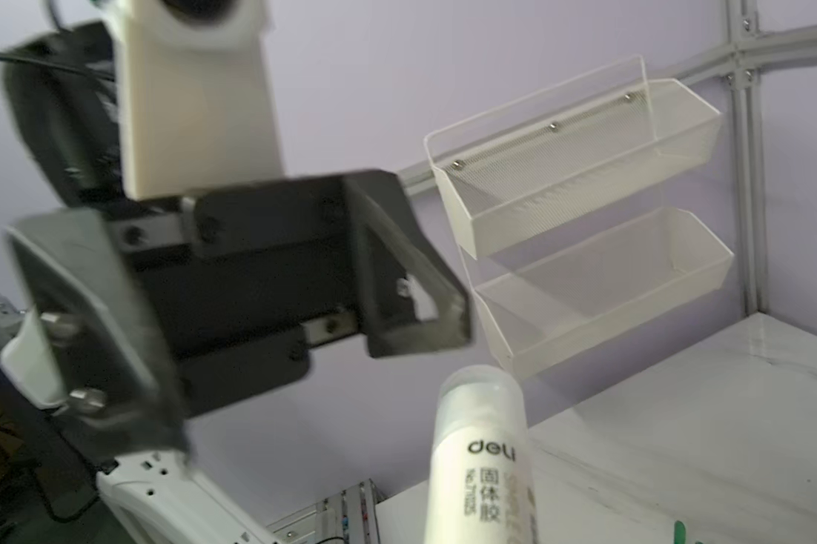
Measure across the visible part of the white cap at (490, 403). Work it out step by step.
True span ≈ 2.3 cm
Edge pixels: (438, 407), (523, 401)
Span in the image = sqrt((523 - 438)^2 + (407 - 401)^2) = 85 px
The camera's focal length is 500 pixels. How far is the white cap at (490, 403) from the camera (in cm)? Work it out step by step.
Depth = focal length * true span / span in the image = 500 * 2.3 / 85 = 13.5 cm
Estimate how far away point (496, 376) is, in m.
0.140
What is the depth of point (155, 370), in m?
0.109
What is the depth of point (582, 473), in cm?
67.9
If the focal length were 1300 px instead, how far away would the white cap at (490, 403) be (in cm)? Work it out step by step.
Depth = focal length * true span / span in the image = 1300 * 2.3 / 85 = 35.2 cm
